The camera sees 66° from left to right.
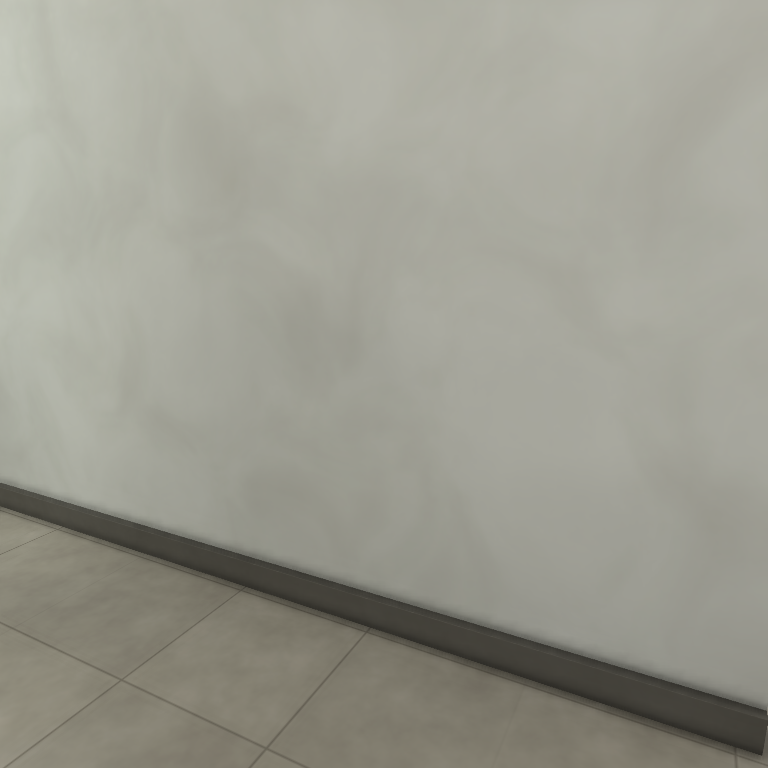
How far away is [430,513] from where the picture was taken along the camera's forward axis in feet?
5.085

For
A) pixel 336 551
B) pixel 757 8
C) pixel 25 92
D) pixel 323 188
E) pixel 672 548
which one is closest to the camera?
pixel 757 8

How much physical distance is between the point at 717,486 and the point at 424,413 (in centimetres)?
66.3

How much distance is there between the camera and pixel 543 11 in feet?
3.920

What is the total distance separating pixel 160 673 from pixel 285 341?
914 millimetres

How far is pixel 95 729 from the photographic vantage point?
132.4 centimetres

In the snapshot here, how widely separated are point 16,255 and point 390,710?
6.442 ft

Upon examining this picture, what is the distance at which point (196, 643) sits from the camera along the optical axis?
1.613 m

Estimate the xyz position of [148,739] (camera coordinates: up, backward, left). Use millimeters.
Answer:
(-780, -1298, 517)

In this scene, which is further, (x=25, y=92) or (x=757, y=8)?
(x=25, y=92)

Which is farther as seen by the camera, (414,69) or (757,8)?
(414,69)

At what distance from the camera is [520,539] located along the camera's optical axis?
4.749ft

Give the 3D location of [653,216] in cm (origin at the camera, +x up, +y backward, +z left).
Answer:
(33.3, -117.7, -53.7)

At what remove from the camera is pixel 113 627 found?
1.680 metres

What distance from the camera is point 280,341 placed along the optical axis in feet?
5.457

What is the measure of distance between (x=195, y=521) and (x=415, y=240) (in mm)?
1204

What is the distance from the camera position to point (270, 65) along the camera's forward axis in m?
1.504

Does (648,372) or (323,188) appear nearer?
(648,372)

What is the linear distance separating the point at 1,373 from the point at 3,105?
97.9 cm

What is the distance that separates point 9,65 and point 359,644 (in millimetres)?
2138

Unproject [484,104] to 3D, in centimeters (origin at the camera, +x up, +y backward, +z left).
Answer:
(60.6, -128.3, -21.8)

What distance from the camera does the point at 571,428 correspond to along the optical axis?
1336 millimetres

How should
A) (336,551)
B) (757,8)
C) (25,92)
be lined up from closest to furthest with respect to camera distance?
(757,8), (336,551), (25,92)
